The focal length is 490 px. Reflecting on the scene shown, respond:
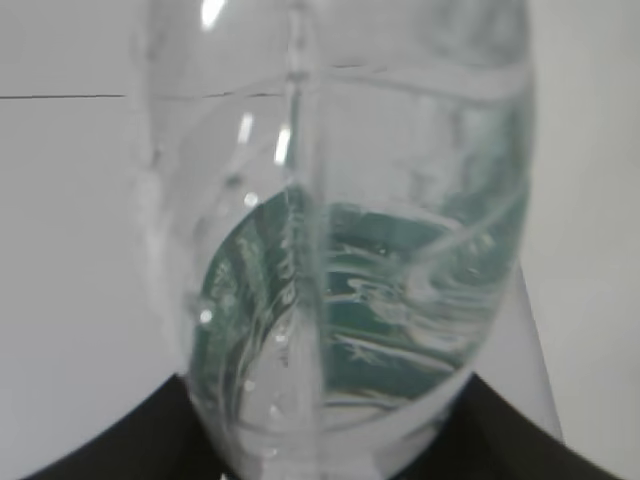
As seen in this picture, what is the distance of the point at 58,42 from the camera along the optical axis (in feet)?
1.16

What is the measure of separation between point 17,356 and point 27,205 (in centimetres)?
9.4

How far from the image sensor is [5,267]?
0.31 meters

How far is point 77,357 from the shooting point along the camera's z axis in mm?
301

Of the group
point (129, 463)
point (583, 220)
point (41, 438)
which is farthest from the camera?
point (583, 220)

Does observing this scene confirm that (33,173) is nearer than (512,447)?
No

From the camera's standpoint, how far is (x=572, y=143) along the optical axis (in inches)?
14.39

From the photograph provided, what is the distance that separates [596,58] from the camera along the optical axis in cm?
33.7

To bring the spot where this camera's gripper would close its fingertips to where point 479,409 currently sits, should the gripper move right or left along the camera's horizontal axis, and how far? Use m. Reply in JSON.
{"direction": "right", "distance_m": 0.025}

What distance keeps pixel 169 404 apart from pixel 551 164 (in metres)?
0.38

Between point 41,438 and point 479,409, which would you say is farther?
point 41,438

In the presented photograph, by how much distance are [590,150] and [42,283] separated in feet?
1.23

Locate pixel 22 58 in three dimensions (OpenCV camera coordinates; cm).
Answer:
(-20.6, -11.5, 34.4)

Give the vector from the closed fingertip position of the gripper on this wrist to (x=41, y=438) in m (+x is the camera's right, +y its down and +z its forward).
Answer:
(-0.162, 0.092, 0.165)

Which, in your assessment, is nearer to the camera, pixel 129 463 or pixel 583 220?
pixel 129 463

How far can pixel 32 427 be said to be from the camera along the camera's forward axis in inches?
11.30

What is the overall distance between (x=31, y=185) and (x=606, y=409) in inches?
16.35

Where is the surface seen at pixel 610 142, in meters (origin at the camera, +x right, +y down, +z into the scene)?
(0.192, -0.054, 0.328)

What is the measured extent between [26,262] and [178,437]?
28.5 centimetres

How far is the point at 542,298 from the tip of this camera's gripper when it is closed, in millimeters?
345

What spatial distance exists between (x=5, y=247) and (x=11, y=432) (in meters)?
0.11

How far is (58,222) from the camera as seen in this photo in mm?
320

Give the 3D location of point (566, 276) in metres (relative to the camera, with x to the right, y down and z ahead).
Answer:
(0.189, 0.040, 0.379)

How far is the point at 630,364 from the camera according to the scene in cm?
31.9

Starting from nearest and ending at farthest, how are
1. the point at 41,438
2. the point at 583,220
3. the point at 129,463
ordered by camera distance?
1. the point at 129,463
2. the point at 41,438
3. the point at 583,220

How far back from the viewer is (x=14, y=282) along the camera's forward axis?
305 mm

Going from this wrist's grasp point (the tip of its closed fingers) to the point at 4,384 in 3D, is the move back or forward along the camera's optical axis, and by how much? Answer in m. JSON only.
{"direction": "forward", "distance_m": 0.170}
